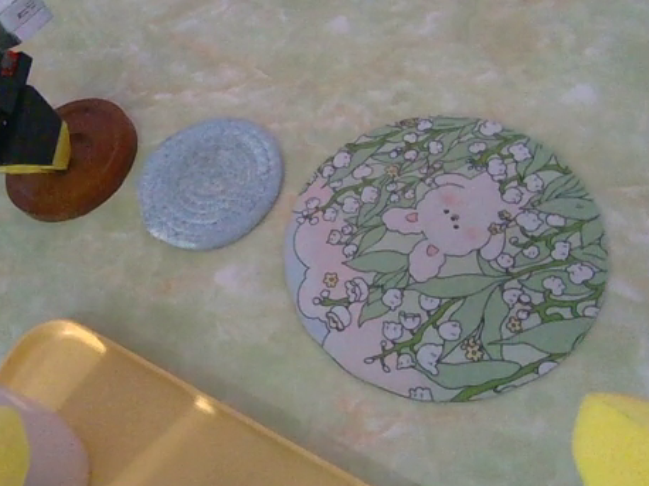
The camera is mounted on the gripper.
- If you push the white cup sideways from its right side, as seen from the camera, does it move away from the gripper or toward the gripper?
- away from the gripper
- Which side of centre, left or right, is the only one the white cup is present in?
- left
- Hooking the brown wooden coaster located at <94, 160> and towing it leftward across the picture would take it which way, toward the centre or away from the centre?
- away from the centre
